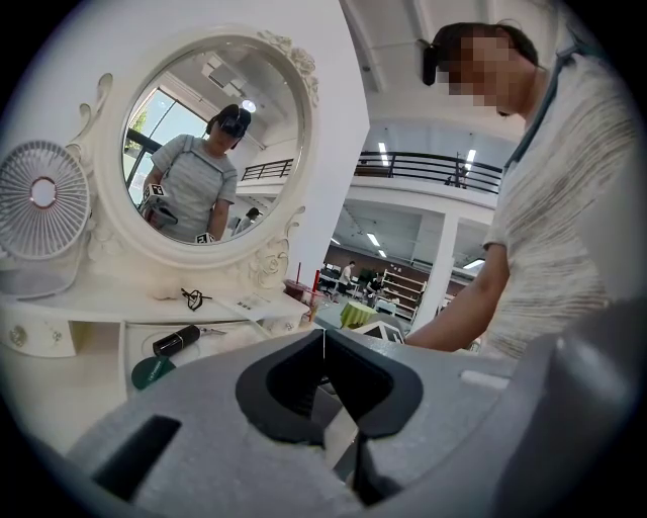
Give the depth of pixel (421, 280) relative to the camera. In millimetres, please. 4117 mm
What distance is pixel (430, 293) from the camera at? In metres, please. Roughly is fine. 1.98 m
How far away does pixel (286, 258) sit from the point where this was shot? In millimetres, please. 521 mm
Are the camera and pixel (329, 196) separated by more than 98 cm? nope
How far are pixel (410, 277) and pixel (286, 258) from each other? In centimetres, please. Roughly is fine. 473 cm
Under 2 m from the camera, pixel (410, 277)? nope
